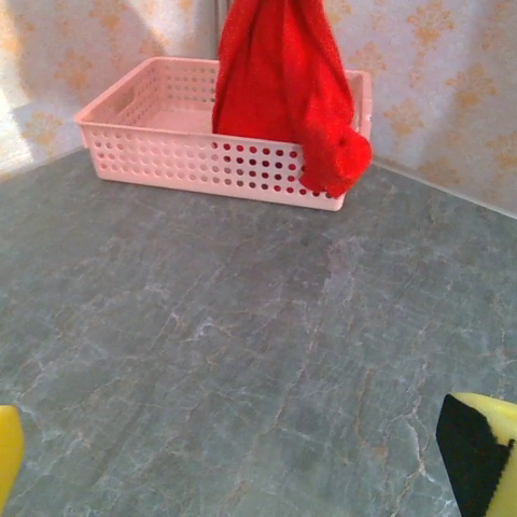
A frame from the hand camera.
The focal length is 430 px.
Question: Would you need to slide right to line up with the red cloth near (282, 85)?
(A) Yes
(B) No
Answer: (A) Yes

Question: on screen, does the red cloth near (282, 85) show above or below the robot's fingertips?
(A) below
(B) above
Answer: (B) above

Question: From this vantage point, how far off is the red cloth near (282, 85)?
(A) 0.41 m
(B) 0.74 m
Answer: (A) 0.41 m

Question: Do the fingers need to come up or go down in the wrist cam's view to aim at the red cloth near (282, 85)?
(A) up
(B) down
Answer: (A) up

